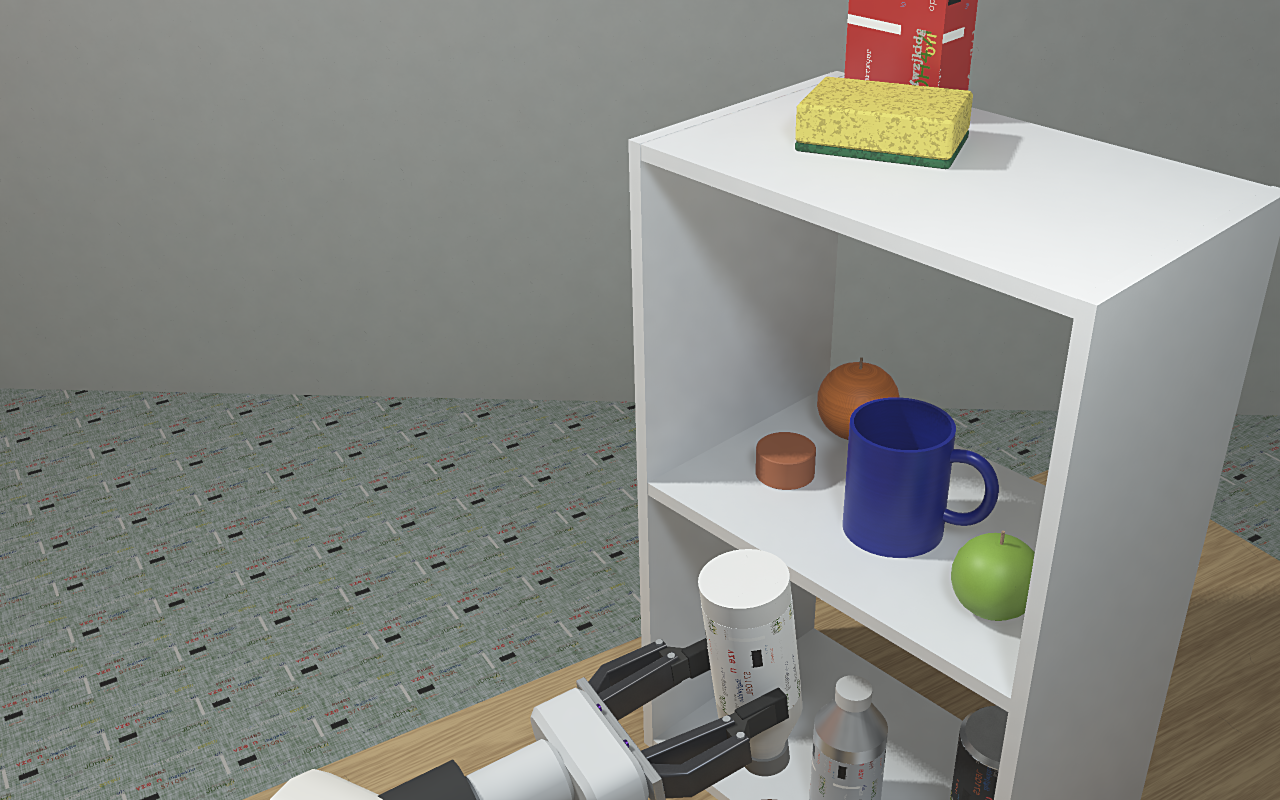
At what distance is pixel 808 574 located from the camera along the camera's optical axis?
0.971 metres

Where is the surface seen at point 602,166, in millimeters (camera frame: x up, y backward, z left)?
(552, -3106, 89)

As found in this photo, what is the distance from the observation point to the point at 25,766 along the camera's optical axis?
237.1cm

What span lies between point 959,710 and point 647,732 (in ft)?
0.996

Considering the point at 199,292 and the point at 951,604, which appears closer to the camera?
the point at 951,604

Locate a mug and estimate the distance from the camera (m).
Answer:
(905, 481), 0.950 m

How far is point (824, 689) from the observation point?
50.35 inches

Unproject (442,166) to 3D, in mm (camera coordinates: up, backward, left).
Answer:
(557, -3137, 471)

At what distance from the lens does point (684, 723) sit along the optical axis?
1243 millimetres

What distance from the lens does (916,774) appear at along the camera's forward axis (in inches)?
46.57

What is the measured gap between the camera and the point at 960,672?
88.2cm

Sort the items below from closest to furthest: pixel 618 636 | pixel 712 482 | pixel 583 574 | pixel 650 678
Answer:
pixel 650 678
pixel 712 482
pixel 618 636
pixel 583 574

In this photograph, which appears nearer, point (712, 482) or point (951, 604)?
point (951, 604)

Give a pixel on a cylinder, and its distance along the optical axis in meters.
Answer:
[785,460], 1.055 meters

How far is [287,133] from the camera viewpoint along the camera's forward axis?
312.3cm

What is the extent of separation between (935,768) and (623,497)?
189.8 cm

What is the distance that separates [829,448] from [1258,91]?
7.448 ft

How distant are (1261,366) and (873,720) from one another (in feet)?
8.408

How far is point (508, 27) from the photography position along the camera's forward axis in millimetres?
2954
